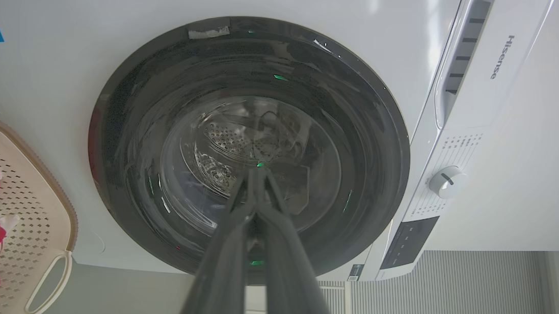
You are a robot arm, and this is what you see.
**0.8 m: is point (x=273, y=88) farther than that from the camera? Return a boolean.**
false

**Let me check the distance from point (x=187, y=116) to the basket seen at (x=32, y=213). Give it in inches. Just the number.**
15.0

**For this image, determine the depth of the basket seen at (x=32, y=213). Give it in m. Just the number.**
0.429

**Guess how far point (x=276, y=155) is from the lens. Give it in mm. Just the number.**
459

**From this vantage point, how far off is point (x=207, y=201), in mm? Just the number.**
511

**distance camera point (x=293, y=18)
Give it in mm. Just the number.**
301

